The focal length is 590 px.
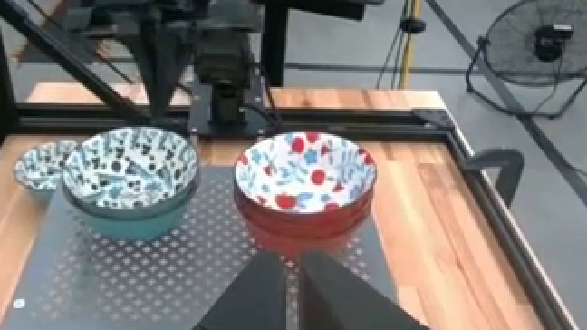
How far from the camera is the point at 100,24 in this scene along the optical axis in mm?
538

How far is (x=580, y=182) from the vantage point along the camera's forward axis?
250.8 cm

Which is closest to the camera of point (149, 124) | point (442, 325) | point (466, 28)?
point (442, 325)

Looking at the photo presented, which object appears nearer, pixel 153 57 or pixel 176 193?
pixel 176 193

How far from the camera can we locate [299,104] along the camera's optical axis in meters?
1.07

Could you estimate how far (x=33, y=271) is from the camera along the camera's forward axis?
481 mm

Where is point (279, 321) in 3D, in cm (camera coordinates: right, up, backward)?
(-0.2, -2.1, -7.9)

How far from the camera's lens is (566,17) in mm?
2770

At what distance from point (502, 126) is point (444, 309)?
2288 millimetres

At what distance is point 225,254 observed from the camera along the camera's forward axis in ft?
1.72

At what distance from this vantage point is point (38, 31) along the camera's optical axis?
2.722 feet

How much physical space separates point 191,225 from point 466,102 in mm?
2633

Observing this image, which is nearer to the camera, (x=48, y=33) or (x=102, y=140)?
(x=102, y=140)

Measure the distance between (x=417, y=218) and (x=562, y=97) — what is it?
2.59 meters

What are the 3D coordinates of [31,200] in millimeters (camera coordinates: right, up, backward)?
(-367, -50, -787)

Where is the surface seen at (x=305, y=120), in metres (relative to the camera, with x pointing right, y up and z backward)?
(0.017, 0.075, -1.009)

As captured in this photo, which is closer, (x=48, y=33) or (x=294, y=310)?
(x=294, y=310)

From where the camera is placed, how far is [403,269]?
29.71 inches

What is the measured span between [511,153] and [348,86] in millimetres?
2043

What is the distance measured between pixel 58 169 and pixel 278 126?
0.36 m

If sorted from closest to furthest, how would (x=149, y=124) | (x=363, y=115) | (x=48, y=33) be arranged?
(x=48, y=33), (x=149, y=124), (x=363, y=115)

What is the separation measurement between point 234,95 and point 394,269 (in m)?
0.36

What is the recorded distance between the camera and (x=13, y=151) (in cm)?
87.2
